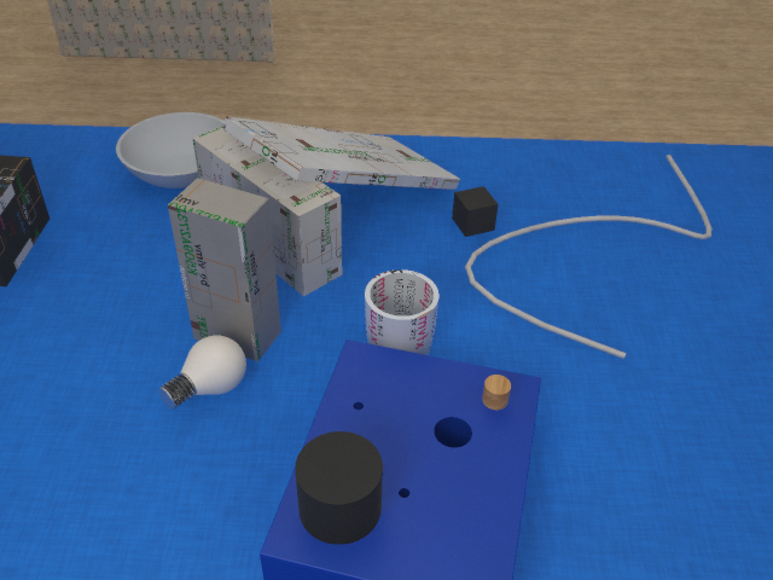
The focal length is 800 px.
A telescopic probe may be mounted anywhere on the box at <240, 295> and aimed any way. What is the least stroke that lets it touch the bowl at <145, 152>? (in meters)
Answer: 0.135
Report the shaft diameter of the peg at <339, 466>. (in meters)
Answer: 0.044
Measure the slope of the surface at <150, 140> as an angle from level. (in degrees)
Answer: 53
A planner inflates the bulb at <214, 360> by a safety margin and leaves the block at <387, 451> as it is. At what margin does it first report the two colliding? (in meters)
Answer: 0.059
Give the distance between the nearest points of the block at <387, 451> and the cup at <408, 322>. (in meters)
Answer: 0.005
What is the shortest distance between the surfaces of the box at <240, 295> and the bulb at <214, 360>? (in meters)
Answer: 0.008
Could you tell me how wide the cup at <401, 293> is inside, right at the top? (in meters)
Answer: 0.041
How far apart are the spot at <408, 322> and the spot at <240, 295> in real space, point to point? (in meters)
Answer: 0.107
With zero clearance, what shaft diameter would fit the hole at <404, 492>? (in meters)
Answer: 0.006
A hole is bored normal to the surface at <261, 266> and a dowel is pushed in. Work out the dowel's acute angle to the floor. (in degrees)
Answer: 0
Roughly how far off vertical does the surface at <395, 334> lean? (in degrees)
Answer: 1
